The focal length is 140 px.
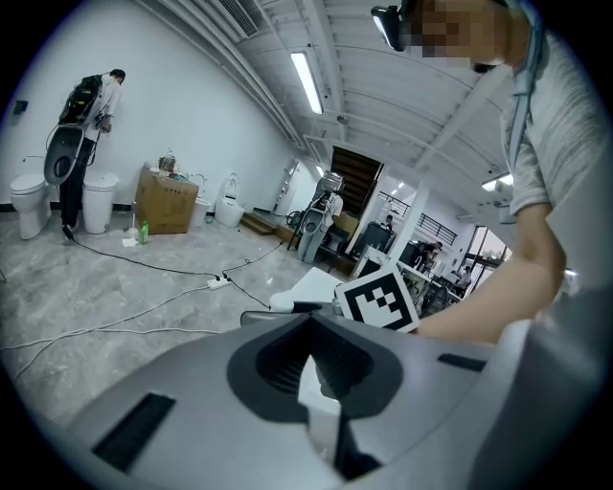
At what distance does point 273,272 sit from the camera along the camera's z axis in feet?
5.93

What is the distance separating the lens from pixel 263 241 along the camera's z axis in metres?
2.75

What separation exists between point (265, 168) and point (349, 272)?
3256mm

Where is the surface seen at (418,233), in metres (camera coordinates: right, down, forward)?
(6.484, -0.574, 7.309)

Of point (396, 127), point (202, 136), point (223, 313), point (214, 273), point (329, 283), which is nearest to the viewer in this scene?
point (329, 283)

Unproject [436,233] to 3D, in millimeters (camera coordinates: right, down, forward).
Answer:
(7744, -647, 7035)

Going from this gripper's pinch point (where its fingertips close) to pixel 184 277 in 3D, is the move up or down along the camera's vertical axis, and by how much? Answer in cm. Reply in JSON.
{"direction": "down", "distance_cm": 22.6}

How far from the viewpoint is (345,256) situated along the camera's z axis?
3.11 metres

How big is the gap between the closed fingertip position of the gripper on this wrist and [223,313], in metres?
1.09

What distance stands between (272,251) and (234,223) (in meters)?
1.02

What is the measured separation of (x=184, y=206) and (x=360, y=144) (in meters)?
3.62

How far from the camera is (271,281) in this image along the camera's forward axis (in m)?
1.58

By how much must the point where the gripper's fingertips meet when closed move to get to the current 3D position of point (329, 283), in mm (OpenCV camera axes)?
(120, 177, 699)

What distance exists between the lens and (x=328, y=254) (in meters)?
3.14

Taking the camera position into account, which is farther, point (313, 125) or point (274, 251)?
point (313, 125)

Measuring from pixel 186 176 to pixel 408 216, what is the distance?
401.9 cm

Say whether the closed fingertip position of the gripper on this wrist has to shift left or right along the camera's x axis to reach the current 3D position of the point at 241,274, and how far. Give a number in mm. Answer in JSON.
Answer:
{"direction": "left", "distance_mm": 710}

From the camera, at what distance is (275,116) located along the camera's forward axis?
251.3 cm

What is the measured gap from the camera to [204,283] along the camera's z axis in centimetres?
105.0

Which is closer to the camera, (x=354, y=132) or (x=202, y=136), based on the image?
(x=202, y=136)

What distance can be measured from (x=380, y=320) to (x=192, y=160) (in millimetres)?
2821

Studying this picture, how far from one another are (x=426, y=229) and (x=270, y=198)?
884.7cm

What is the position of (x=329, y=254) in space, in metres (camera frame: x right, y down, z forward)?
(0.463, 0.226, 3.118)

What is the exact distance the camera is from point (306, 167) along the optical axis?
5095 millimetres

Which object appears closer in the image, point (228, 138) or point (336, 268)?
point (228, 138)

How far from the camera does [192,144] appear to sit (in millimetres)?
1564

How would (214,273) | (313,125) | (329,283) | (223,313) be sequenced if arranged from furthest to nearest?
1. (313,125)
2. (214,273)
3. (223,313)
4. (329,283)
